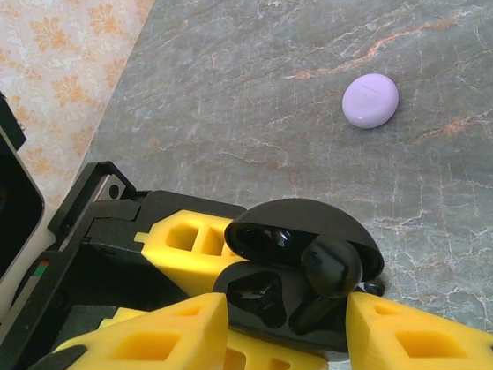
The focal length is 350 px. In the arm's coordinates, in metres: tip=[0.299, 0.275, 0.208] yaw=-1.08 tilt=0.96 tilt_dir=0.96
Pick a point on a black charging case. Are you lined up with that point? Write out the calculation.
Black charging case: at (264, 265)
Spot straight below the gripper: (298, 308)
Error right in the image ≈ -0.012 m
Error up in the image ≈ 0.012 m
Image right, in the arm's axes = (cos(yaw), sin(yaw)) = (cos(-1.08), sin(-1.08)) = (0.471, -0.882)
Image up, in the arm's axes = (-sin(yaw), cos(yaw)) = (0.882, 0.471)
Move = error right × image right + error up × image up = -0.012 × (0.471, -0.882) + 0.012 × (0.882, 0.471) = (0.005, 0.016) m
New position = tip + move = (0.299, 0.275) + (0.005, 0.016) = (0.304, 0.291) m
Distance to move = √(0.005² + 0.016²) = 0.017 m
Lined up (within 0.02 m)? 0.017 < 0.02, so yes
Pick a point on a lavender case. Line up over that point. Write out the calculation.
Lavender case: at (371, 100)
Spot straight below the gripper: (298, 308)
Error right in the image ≈ -0.020 m, after correcting for the viewing angle (in raw pixels, the point is right of the landing spot)
Error up in the image ≈ 0.167 m
Image right, in the arm's axes = (cos(yaw), sin(yaw)) = (cos(-1.08), sin(-1.08)) = (0.471, -0.882)
Image up, in the arm's axes = (-sin(yaw), cos(yaw)) = (0.882, 0.471)
Move = error right × image right + error up × image up = -0.020 × (0.471, -0.882) + 0.167 × (0.882, 0.471) = (0.138, 0.096) m
New position = tip + move = (0.299, 0.275) + (0.138, 0.096) = (0.437, 0.371) m
Distance to move = √(0.138² + 0.096²) = 0.168 m
Lined up before moving (within 0.02 m)? 0.168 ≥ 0.02, so no
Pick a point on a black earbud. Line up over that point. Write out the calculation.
Black earbud: at (331, 270)
Spot straight below the gripper: (298, 308)
Error right in the image ≈ 0.015 m
Error up in the image ≈ 0.008 m
Image right, in the arm's axes = (cos(yaw), sin(yaw)) = (cos(-1.08), sin(-1.08)) = (0.471, -0.882)
Image up, in the arm's axes = (-sin(yaw), cos(yaw)) = (0.882, 0.471)
Move = error right × image right + error up × image up = 0.015 × (0.471, -0.882) + 0.008 × (0.882, 0.471) = (0.014, -0.009) m
New position = tip + move = (0.299, 0.275) + (0.014, -0.009) = (0.313, 0.266) m
Distance to move = √(0.014² + (-0.009)²) = 0.017 m
Lined up before moving (within 0.02 m)? 0.017 < 0.02, so yes
